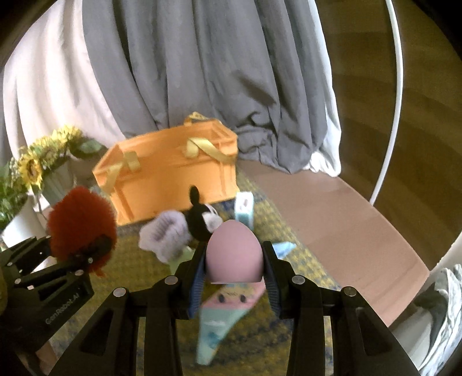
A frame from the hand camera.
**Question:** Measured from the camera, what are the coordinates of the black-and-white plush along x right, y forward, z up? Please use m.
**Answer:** [-0.046, 0.263, -0.031]

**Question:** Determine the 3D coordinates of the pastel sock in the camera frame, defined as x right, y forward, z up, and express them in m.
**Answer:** [-0.009, 0.165, -0.123]

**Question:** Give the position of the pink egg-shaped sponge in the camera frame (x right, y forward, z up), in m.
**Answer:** [0.000, 0.097, -0.031]

